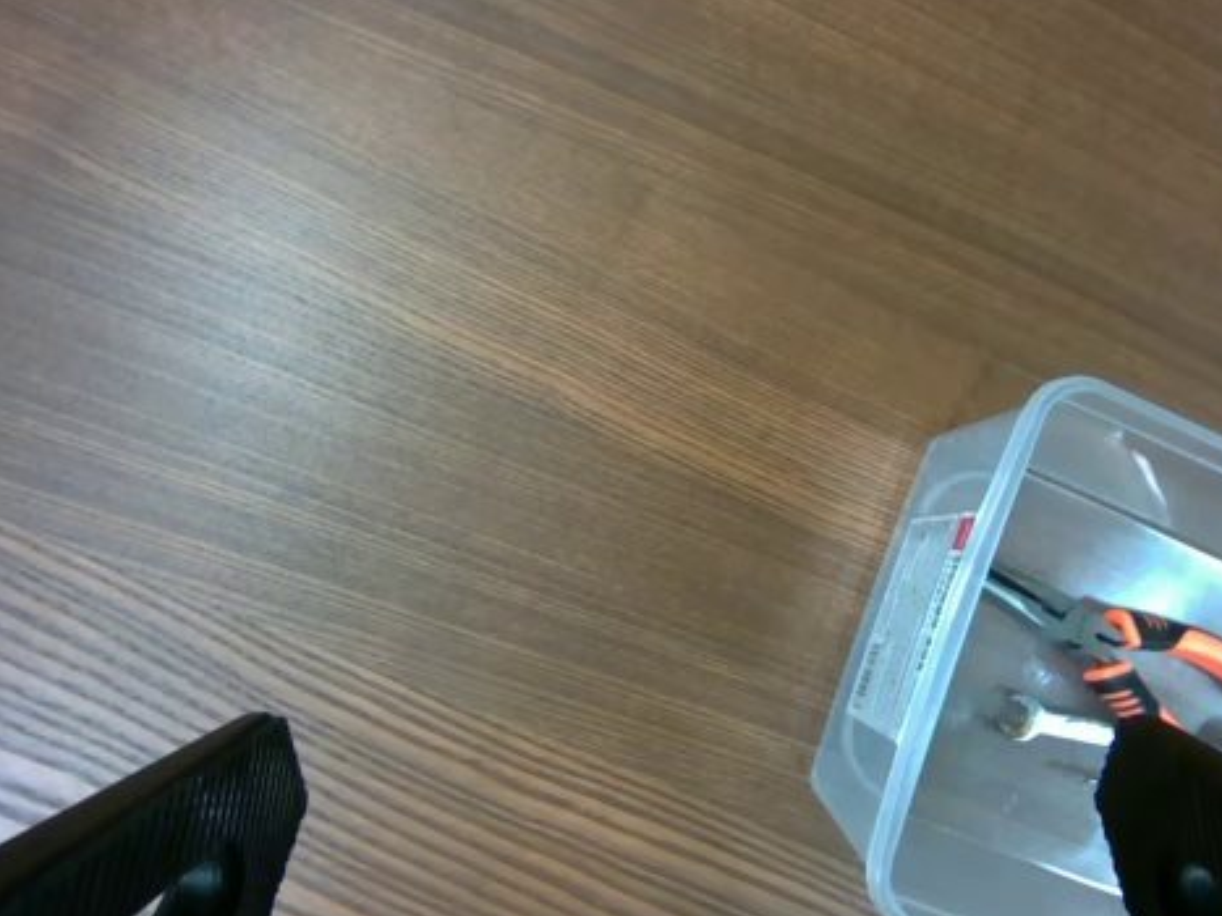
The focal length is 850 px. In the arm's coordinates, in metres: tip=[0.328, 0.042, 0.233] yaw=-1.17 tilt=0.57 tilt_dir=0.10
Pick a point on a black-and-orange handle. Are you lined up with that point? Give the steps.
Black-and-orange handle: at (1157, 634)
Spot straight below the gripper: (590, 590)
Error right in the image ~ 0.243 m
Error up in the image ~ -0.019 m
Image right, in the arm's axes = (cos(yaw), sin(yaw)) = (cos(-1.17), sin(-1.17)) = (0.390, -0.921)
Image up, in the arm's axes = (-sin(yaw), cos(yaw)) = (0.921, 0.390)
Move = error right * image right + error up * image up = 0.243 * (0.390, -0.921) + (-0.019) * (0.921, 0.390) = (0.077, -0.231) m
Goal = tip + move = (0.328, 0.042) + (0.077, -0.231) = (0.405, -0.189) m
Distance to move = sqrt(0.077**2 + (-0.231)**2) = 0.243 m
Lined up (within 0.02 m)? 0.243 >= 0.02, so no
